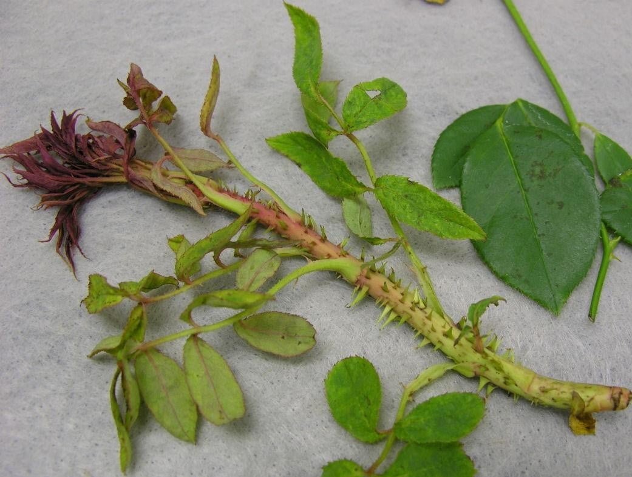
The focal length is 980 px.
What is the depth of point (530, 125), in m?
0.272
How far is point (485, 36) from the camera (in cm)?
30.8
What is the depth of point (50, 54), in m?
0.298
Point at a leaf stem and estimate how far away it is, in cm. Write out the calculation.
Pixel: (602, 269)
Endpoints: (592, 321), (604, 226)
Size in the image = sqrt((604 - 592)^2 + (321 - 226)^2) = 96 px
Real size: about 2.6 cm
Distance = focal length * real size / size in the image = 980 * 2.6 / 96 = 26.5 cm
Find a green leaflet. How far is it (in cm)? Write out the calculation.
Pixel: (533, 210)
Endpoints: (498, 121), (563, 303)
Size in the image = sqrt((563 - 498)^2 + (303 - 121)^2) = 193 px
Real size: about 5.1 cm
Distance = focal length * real size / size in the image = 980 * 5.1 / 193 = 25.9 cm
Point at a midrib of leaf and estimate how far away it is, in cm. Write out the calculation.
Pixel: (528, 210)
Endpoints: (498, 121), (557, 307)
Size in the image = sqrt((557 - 498)^2 + (307 - 121)^2) = 195 px
Real size: about 5.2 cm
Distance = focal length * real size / size in the image = 980 * 5.2 / 195 = 26.1 cm
